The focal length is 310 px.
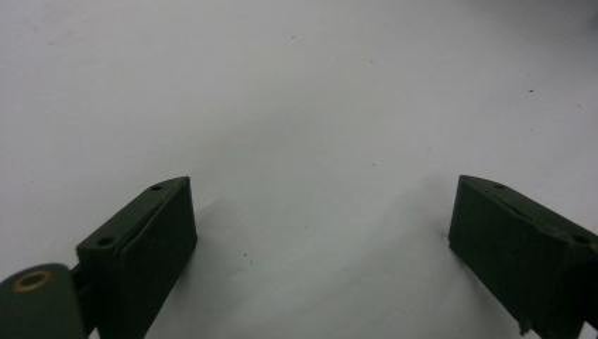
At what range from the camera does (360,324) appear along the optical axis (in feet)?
0.294

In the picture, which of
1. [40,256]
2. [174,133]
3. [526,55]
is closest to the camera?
[40,256]

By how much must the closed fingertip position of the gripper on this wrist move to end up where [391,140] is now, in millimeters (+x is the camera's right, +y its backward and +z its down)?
(27, -10, -18)

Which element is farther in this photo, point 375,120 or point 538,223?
point 375,120

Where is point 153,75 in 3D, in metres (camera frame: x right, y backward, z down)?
(-0.067, -0.140, -0.043)

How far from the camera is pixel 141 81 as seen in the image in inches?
5.43

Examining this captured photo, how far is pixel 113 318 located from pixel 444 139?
0.400ft

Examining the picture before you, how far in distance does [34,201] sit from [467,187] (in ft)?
0.464

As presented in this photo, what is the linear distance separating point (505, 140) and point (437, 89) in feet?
0.115

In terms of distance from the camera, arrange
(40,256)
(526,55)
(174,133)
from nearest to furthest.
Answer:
(40,256)
(174,133)
(526,55)

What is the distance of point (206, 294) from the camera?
93mm

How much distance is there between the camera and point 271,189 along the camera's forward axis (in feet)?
0.364

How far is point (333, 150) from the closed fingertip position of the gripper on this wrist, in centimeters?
1.6

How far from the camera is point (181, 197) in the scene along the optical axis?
8.0cm

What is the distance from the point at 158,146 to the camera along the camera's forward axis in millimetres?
120

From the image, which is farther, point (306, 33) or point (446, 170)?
point (306, 33)

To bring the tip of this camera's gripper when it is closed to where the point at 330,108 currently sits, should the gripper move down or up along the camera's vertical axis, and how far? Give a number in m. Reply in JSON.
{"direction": "up", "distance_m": 0.033}

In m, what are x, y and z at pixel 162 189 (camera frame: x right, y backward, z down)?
(-0.035, -0.079, 0.005)

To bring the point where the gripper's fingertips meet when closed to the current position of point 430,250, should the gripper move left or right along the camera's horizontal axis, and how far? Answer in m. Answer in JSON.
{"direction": "right", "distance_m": 0.033}

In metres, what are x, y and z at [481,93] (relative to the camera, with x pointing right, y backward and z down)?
(0.083, -0.136, -0.034)

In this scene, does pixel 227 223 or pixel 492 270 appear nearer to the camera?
pixel 492 270

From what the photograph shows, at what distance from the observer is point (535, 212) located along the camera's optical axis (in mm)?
64

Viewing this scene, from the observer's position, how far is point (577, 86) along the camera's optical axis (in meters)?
0.139

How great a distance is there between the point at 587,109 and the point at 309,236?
13.5 centimetres

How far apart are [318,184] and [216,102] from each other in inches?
2.28

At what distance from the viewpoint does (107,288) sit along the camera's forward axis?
5.6 cm

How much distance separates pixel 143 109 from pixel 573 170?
174mm
